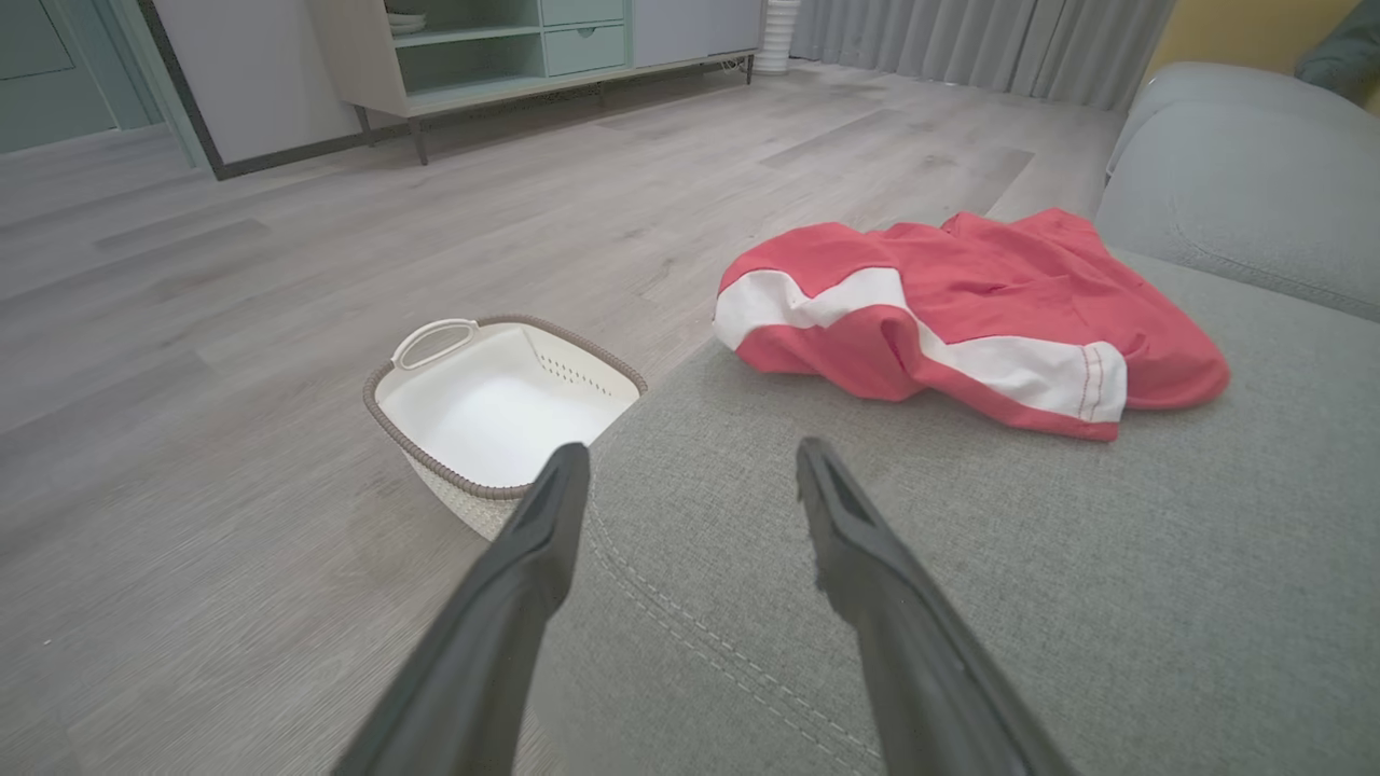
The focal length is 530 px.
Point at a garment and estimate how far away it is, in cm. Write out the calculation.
Location: (970, 302)
Edges: (736, 260), (1221, 353)
Apparent span = √((1221 − 736)² + (353 − 260)²) = 494 px
Actual span ≈ 24.4 cm
Distance from the camera = focal length × actual span ÷ apparent span = 530 × 24.4 ÷ 494 = 26.2 cm
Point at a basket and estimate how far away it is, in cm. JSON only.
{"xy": [496, 400], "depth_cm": 68.1}
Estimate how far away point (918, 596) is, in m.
0.07
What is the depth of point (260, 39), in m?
1.43
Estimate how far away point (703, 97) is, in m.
2.51
